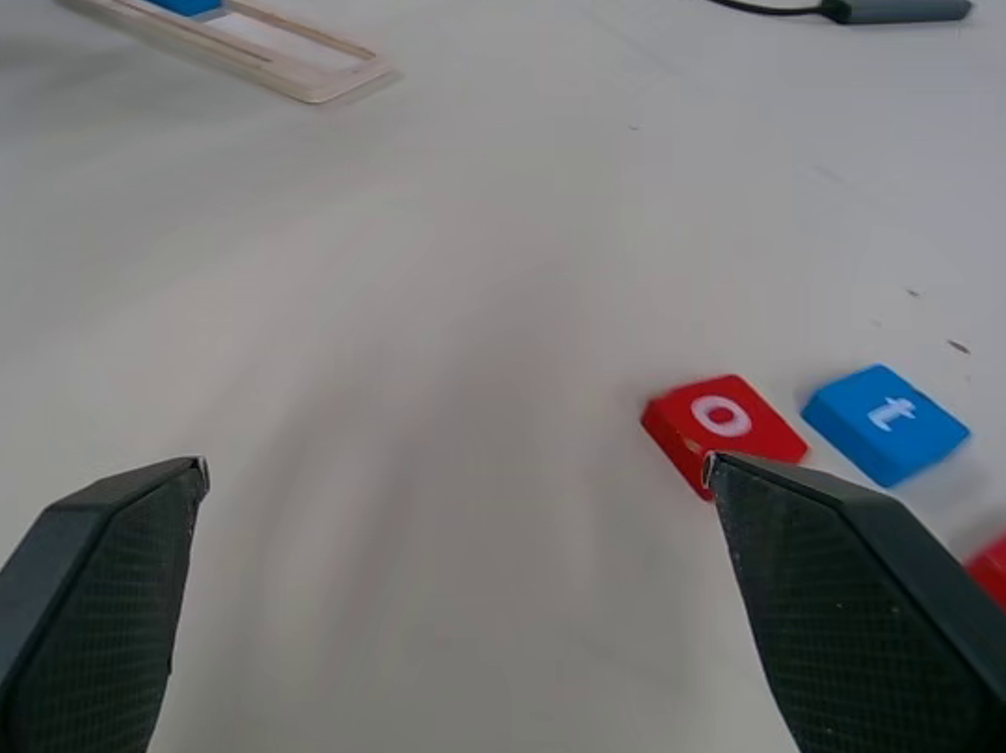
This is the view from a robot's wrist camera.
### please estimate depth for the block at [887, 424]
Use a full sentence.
From the lens, the block at [887, 424] is about 7.8 inches away.

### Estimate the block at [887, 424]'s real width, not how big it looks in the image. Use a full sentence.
Width-wise, the block at [887, 424] comes in at 1.3 inches.

